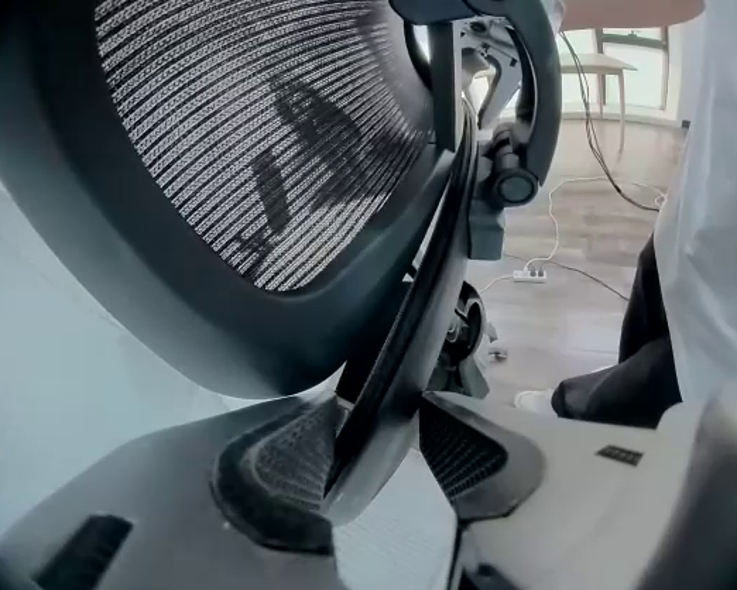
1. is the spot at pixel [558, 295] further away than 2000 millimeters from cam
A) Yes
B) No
B
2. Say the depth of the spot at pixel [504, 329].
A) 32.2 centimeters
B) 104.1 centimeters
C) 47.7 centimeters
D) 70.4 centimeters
B
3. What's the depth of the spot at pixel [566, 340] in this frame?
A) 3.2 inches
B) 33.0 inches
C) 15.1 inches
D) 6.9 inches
B
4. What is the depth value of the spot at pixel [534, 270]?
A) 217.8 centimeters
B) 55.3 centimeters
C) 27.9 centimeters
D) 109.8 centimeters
D
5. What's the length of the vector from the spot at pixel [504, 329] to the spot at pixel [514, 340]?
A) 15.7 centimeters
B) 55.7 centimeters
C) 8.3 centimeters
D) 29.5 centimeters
C
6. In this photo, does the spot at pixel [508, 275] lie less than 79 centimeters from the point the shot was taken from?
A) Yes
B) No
B
